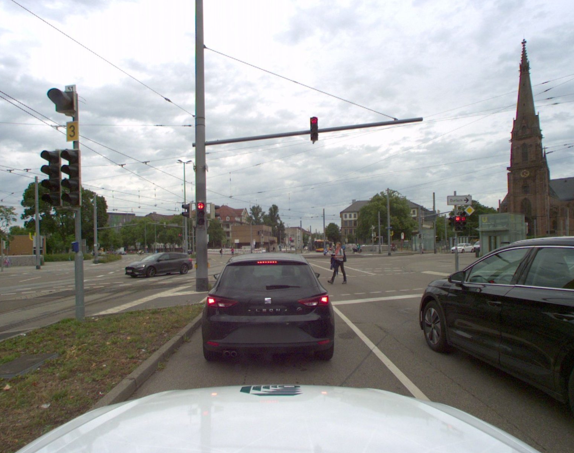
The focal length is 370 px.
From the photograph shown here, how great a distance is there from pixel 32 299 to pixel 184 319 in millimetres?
8175

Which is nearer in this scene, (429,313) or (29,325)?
(429,313)

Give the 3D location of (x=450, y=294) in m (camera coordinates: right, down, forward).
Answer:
(2.12, 0.89, 4.92)

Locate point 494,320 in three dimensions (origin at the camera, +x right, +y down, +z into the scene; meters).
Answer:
(2.16, 0.98, 3.94)

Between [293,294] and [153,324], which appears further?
[153,324]

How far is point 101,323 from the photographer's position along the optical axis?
682cm

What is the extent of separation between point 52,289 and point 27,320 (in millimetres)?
8679

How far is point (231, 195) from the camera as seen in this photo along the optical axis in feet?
92.8

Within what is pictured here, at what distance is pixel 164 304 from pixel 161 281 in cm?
923

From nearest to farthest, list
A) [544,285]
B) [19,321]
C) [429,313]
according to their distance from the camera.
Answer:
[544,285], [429,313], [19,321]

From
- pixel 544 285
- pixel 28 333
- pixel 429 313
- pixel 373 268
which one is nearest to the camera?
pixel 544 285

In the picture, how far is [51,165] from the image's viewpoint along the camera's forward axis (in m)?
7.03

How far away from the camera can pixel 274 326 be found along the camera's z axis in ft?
14.0

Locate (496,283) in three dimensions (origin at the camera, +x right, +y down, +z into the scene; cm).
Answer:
(228, 63, 416)

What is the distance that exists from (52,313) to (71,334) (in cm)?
370

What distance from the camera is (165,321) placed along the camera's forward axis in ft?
22.8

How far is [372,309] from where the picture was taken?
9.04 m

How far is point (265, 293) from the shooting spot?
4370 millimetres

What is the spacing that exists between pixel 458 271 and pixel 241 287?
2717 mm

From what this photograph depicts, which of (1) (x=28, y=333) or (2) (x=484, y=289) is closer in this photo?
(2) (x=484, y=289)

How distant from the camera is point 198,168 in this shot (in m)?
13.1

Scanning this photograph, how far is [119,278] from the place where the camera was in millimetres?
21014

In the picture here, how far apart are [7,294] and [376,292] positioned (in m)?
14.4
